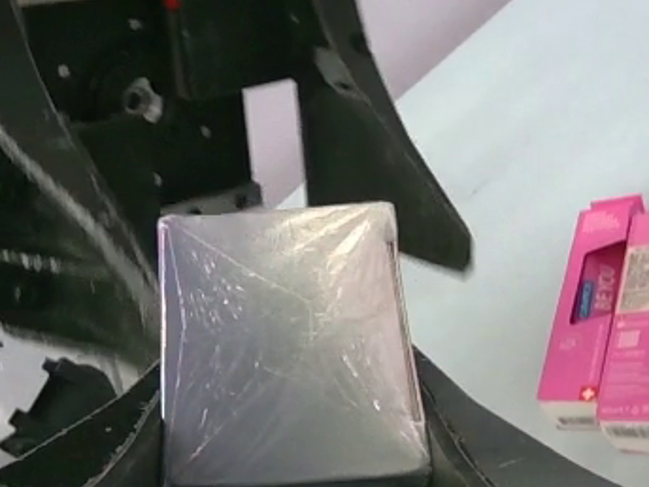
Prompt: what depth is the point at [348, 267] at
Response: 4.2 in.

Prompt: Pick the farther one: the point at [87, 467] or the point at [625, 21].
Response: The point at [625, 21].

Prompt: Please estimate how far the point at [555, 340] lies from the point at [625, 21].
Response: 16.0 in.

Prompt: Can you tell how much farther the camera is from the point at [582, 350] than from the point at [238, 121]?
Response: 6.9 in.

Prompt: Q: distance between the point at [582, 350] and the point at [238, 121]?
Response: 10.8 in.

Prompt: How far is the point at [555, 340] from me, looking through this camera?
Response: 18.0 in.

